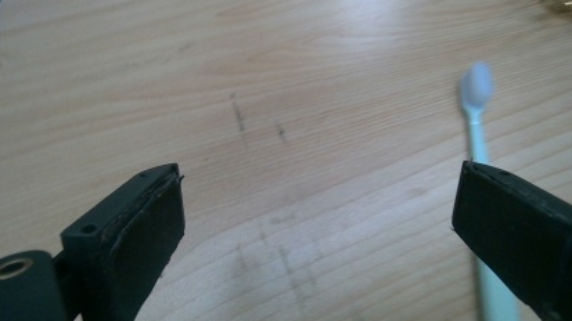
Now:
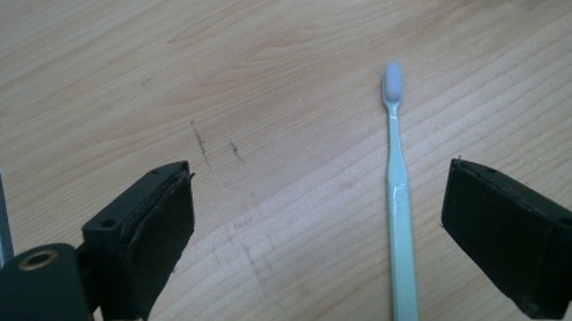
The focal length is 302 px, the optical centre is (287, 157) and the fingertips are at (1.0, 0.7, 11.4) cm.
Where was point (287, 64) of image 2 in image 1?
[349, 54]
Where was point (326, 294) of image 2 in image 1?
out of view
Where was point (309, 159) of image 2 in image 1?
[371, 156]
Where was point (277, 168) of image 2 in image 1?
[332, 160]
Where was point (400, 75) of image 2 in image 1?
[489, 78]
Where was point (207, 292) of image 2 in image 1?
[222, 303]
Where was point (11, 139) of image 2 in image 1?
[10, 82]
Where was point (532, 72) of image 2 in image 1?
out of view
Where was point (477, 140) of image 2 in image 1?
out of view
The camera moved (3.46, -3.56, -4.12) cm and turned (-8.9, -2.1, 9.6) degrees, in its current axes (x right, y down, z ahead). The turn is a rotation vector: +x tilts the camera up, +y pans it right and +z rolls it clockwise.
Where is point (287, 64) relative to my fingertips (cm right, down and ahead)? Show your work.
In image 1: (349, 54)
Lens distortion: small
Corrected for the turn = (349, 54) rotated by (8.9, 2.1, -9.6) degrees = (342, -14)
Disparity in y = -14 - 64 = -78 px
Pixels from centre = -14 - 157 = -171 px
Depth = (focal length * move down - pixels from centre * move ahead) / disparity = (302 * (-3.56) - (-171) * (-4.12)) / (-78) = (-1075.12 - 704.52) / (-78) = -1779.64 / (-78) = 22.8 cm
Right of the camera = (x - centre x) * depth / focal length = (287 - 287) * 22.8 / 302 = 0.0 cm
Down from the camera = (y - centre y) * depth / focal length = (64 - 157) * 22.8 / 302 = -7.0 cm
Offset = (right, down, depth) - fingertips = (0.0, -7.0, 22.8) - (1.0, 0.7, 11.4) = (-1.0, -7.7, 11.4) cm
Between the fingers? no
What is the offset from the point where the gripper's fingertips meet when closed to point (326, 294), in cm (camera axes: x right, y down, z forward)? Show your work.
In image 1: out of view, so can't triangulate
Depth: about 17.4 cm
Right of the camera = (x - centre x) * depth / focal length = (326 - 287) * 17.4 / 302 = 2.2 cm
Down from the camera = (y - centre y) * depth / focal length = (294 - 157) * 17.4 / 302 = 7.9 cm
Offset = (right, down, depth) - fingertips = (2.2, 7.9, 17.4) - (1.0, 0.7, 11.4) = (1.2, 7.2, 6.0) cm
Between the fingers? no
